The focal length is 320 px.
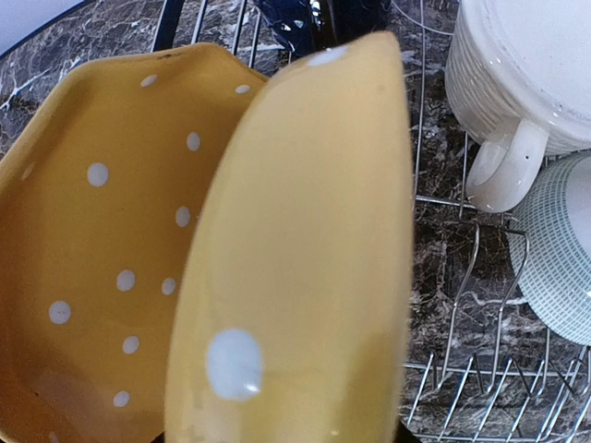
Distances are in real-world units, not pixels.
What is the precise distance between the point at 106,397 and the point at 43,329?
0.129ft

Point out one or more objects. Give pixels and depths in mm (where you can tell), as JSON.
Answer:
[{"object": "pale greenish bowl", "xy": [563, 263]}, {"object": "cream mug", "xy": [526, 74], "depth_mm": 89}]

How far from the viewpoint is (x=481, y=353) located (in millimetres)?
194

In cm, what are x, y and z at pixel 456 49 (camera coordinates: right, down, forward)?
(8.4, -8.5, 12.4)

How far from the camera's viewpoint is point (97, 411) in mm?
89

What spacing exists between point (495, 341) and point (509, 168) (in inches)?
6.19

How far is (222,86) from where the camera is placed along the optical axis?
0.12 metres

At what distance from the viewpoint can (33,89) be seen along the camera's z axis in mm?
308

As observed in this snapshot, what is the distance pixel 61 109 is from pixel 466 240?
23.0 centimetres

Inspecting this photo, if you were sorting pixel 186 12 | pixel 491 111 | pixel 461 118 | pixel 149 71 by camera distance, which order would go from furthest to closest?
pixel 186 12 → pixel 461 118 → pixel 491 111 → pixel 149 71

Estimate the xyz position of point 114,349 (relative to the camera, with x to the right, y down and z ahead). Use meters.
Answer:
(-0.062, 0.046, 0.097)

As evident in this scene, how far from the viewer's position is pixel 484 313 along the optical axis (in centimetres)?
19.4

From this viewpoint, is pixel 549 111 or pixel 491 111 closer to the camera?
pixel 549 111

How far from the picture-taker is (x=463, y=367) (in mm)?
198

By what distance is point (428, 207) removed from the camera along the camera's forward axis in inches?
7.99

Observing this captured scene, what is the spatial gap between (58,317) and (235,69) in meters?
0.11

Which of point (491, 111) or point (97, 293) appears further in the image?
point (491, 111)

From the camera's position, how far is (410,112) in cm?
20.3
